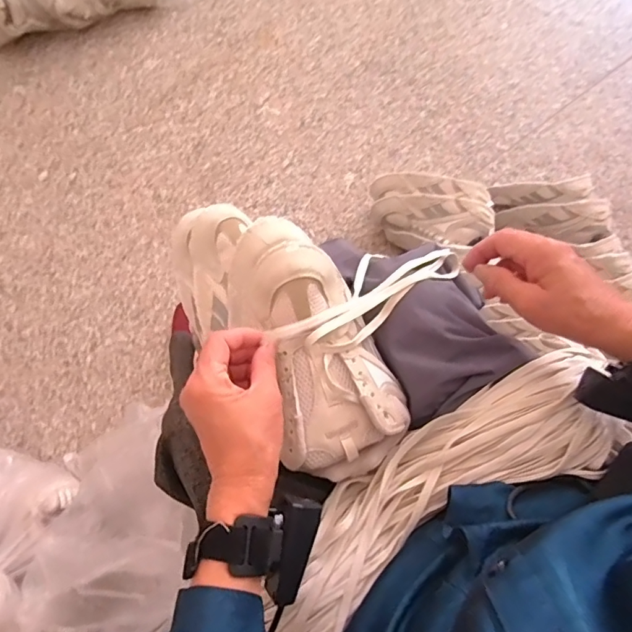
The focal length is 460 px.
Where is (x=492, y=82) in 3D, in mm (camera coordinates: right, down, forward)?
(397, -525, 1044)

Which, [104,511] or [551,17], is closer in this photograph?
[104,511]

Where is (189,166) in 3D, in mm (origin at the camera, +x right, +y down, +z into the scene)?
(-274, -324, 1007)

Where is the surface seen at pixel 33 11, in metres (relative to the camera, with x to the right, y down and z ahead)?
(-0.630, -0.680, 1.037)

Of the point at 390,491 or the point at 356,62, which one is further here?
the point at 356,62

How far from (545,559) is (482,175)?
875 millimetres

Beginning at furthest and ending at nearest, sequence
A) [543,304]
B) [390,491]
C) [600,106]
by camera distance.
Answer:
[600,106] → [390,491] → [543,304]

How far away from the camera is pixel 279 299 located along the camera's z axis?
15.96 inches

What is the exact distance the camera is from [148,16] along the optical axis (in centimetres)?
112.4

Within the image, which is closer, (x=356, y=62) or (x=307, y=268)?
(x=307, y=268)

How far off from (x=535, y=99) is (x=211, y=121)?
720 millimetres

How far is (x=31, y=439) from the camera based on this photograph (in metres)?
0.857

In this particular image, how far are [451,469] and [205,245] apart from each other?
0.324 m

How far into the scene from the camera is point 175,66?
108.1cm

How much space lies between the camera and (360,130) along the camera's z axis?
1018 millimetres

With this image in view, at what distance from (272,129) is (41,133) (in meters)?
0.525

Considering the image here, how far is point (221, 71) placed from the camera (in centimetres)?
107.6

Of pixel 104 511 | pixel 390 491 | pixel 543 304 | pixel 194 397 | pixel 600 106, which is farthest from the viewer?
pixel 600 106

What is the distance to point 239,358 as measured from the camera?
1.273 ft

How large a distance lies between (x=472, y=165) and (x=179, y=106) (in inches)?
26.21

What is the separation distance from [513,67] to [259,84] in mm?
578

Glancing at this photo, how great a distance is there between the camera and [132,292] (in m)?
0.939

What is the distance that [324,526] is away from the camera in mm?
403
